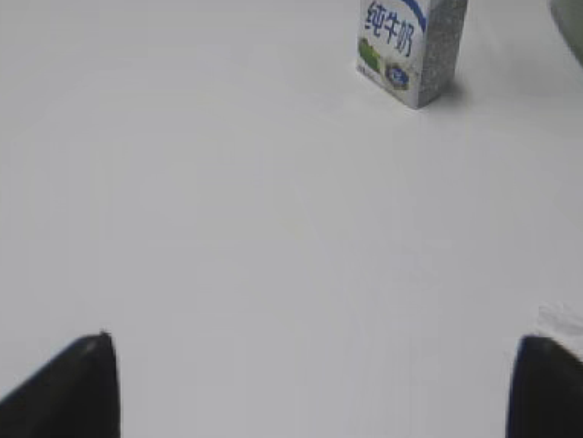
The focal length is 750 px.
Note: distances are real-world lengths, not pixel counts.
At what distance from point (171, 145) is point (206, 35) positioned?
0.409 ft

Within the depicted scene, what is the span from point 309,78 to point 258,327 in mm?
215

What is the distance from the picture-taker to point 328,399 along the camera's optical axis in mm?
378

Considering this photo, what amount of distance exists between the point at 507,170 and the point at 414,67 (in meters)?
0.090

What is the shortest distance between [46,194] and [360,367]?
0.748 feet

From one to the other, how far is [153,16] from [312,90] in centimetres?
15.9

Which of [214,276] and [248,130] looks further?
[248,130]

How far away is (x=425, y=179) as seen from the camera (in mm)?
475

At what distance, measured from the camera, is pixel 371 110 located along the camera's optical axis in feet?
1.704

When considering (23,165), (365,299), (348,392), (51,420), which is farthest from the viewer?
(23,165)

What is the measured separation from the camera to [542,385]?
0.104m

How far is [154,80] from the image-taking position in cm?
54.9

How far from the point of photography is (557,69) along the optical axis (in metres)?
0.543

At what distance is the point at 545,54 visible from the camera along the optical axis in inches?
21.86

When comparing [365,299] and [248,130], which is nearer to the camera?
[365,299]

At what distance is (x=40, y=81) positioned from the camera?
54.9cm

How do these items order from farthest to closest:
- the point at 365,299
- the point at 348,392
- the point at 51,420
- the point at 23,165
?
the point at 23,165
the point at 365,299
the point at 348,392
the point at 51,420

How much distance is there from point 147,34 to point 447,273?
31.2cm

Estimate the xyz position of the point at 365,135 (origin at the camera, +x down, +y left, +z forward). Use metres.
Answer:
(-0.057, -0.050, 0.503)

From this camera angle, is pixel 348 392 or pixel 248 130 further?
pixel 248 130

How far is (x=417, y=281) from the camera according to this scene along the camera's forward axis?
1.388 feet

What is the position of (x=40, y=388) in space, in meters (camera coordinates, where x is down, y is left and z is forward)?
(0.022, 0.033, 0.099)

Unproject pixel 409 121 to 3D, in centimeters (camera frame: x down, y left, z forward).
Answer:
(-6.7, -8.1, 51.1)
